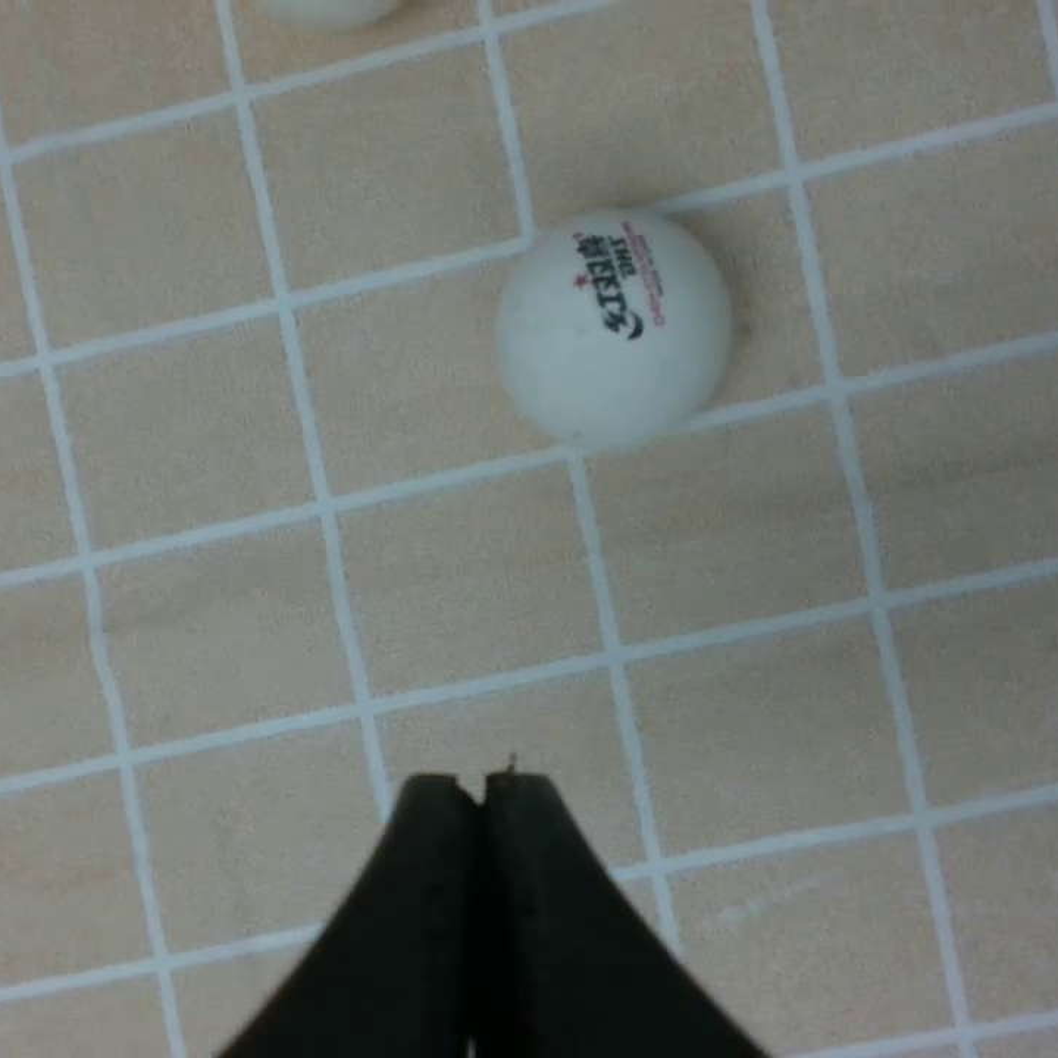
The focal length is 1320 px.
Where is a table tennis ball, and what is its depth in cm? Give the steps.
Position in the image: (616, 299)
Endpoints: (614, 210), (614, 450)
Apparent size = 450 - 210 = 240 px
Actual size ≈ 3.8 cm
Distance = focal length · actual size / apparent size = 1320 · 3.8 / 240 = 20.9 cm
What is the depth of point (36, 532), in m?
0.254
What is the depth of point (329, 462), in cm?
24.8
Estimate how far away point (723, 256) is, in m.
0.240
